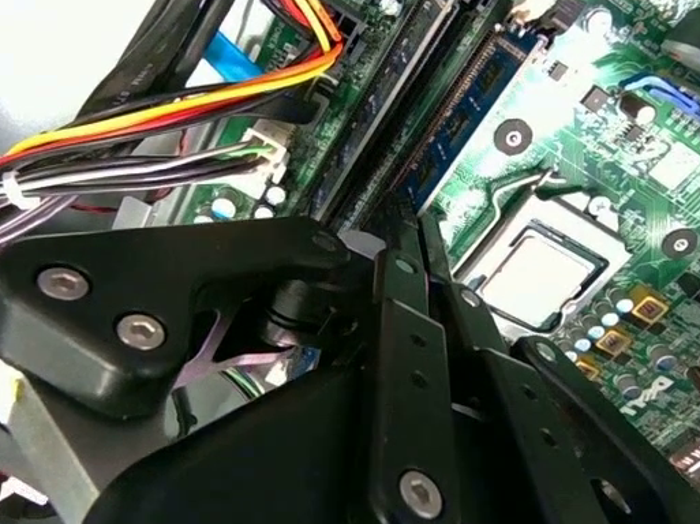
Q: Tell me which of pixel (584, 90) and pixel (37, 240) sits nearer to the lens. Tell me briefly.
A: Pixel (37, 240), it seems.
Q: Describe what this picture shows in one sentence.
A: A black robotic gripper reaches over a green computer motherboard toward its memory sticks, with a silver processor to the right and bundles of colourful cables at the upper left.
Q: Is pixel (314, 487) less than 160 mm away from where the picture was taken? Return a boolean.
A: true
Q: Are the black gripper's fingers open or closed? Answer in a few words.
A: Closed, or nearly so
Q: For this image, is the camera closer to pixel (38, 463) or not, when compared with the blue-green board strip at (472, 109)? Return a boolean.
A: true
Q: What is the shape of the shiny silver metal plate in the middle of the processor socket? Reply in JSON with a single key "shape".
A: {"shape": "square"}
